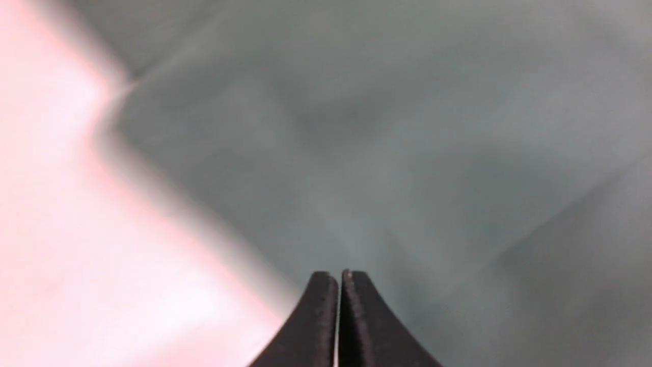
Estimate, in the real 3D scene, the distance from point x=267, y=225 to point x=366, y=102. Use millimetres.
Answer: approx. 57 millimetres
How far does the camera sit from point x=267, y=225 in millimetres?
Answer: approx. 171 millimetres
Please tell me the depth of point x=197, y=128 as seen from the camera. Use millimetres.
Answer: approx. 167 millimetres
